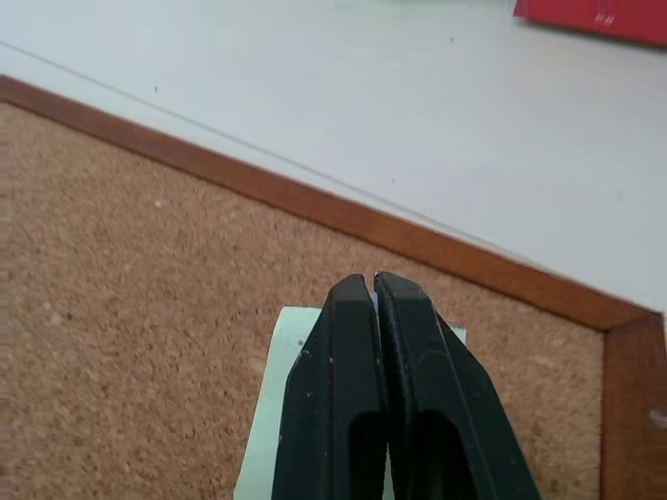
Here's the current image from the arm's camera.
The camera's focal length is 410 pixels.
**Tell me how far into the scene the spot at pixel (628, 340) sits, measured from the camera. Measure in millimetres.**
135mm

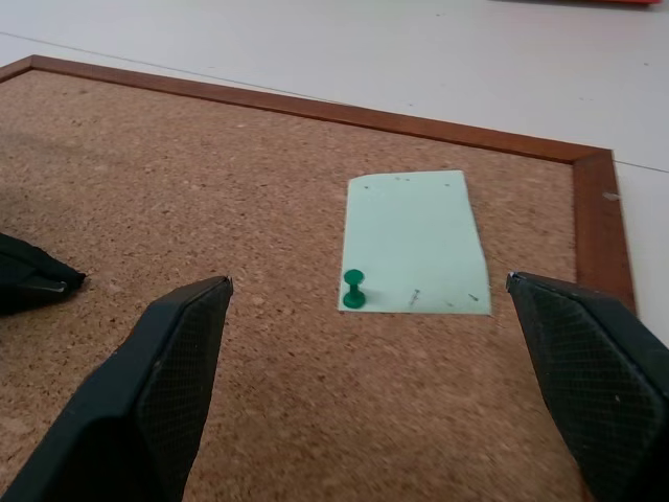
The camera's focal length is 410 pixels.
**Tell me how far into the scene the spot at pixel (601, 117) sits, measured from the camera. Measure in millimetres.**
258mm

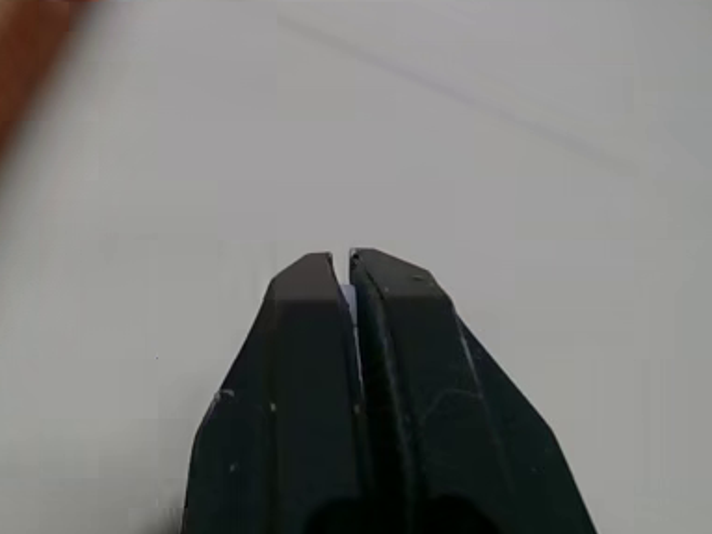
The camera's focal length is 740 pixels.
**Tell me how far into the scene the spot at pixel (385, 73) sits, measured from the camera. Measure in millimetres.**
282mm

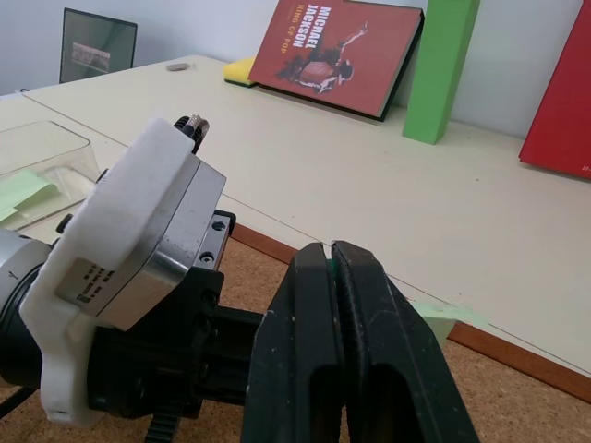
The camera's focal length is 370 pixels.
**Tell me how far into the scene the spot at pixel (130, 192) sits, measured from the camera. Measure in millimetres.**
90mm

